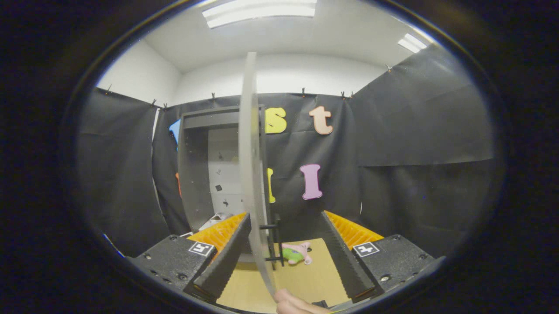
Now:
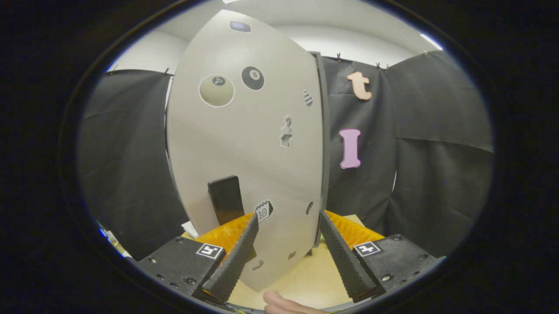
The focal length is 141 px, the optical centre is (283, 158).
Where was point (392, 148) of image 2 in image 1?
[356, 176]
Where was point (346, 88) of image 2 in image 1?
[307, 125]
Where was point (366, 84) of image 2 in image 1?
[327, 118]
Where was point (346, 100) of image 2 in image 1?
[308, 137]
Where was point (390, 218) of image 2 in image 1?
hidden
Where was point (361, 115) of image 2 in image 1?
[322, 150]
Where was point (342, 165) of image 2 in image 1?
[304, 197]
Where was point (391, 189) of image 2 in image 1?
[358, 212]
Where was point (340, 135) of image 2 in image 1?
[301, 171]
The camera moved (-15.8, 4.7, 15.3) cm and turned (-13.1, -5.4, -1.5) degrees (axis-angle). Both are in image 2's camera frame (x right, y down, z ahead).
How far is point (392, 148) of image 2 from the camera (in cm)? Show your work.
Match in image 1: (356, 176)
Lens distortion: too large to triangulate
Depth ≈ 86.5 cm
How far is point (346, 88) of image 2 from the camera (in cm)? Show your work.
Match in image 1: (307, 125)
Lens distortion: too large to triangulate
Depth ≈ 83.8 cm
